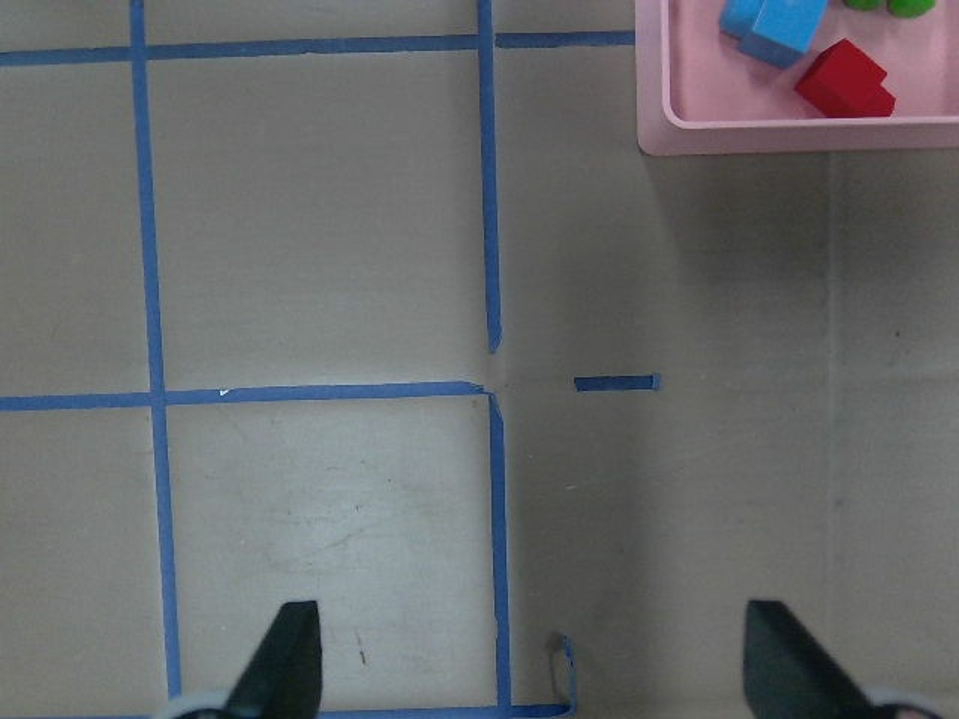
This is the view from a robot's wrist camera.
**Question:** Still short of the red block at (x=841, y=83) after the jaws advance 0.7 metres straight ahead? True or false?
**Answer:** false

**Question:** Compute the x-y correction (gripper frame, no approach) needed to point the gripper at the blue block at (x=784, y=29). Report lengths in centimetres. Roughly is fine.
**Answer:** right by 18, up by 24

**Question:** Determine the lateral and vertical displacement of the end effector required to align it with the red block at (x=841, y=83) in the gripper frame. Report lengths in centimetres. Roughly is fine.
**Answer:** right by 22, up by 20

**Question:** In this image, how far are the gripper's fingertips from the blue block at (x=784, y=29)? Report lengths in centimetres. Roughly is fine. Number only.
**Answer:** 43

